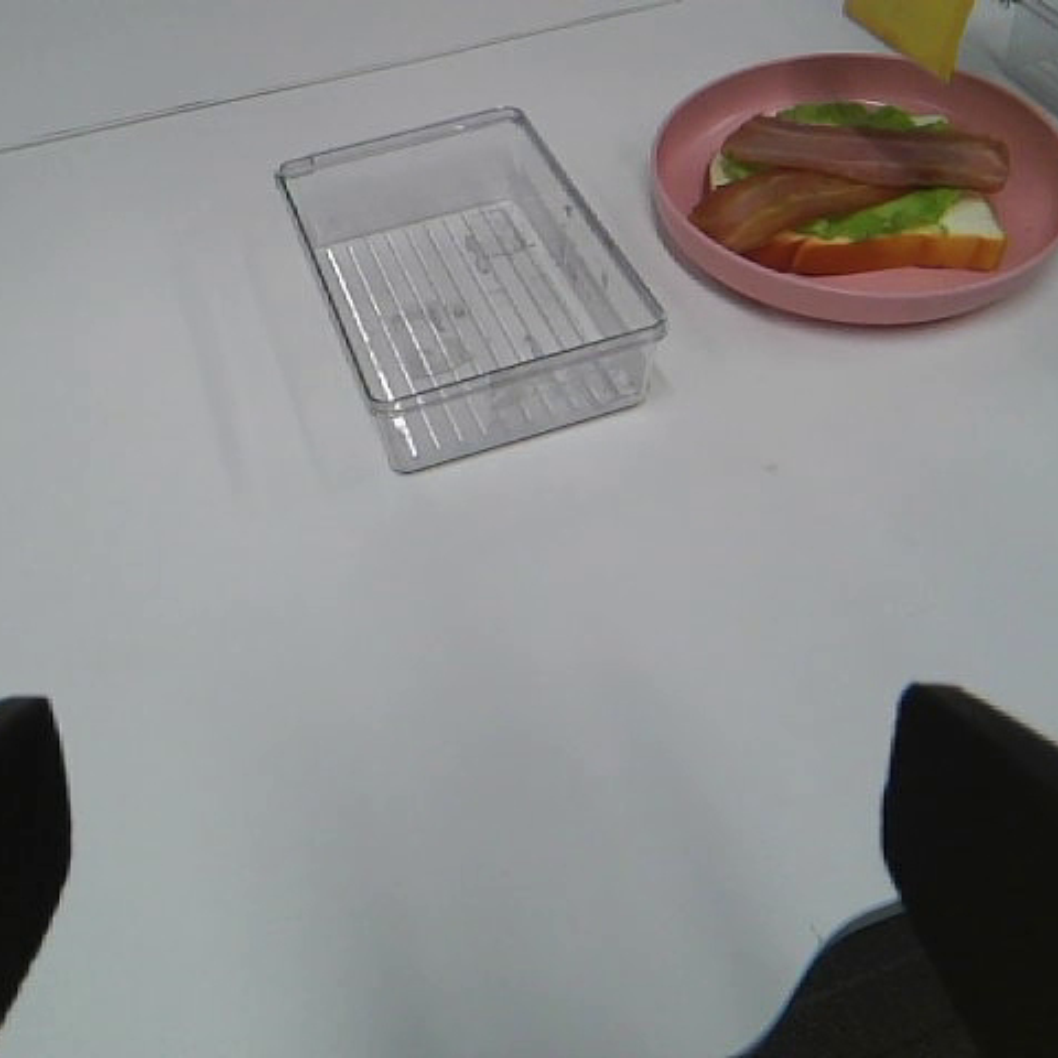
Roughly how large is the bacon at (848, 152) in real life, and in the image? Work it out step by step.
Actual size ≈ 13.9 cm
Opposite edges: (723, 145), (1007, 162)
Apparent size = √((1007 − 723)² + (162 − 145)²) = 285 px
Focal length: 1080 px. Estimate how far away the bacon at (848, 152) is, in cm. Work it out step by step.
Distance from the camera = focal length × actual size / apparent size = 1080 × 13.9 / 285 = 52.7 cm
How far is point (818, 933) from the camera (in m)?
0.342
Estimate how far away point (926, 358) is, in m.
0.504
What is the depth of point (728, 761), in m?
0.380
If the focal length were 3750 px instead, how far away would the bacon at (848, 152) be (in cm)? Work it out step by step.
Distance from the camera = focal length × actual size / apparent size = 3750 × 13.9 / 285 = 182.9 cm
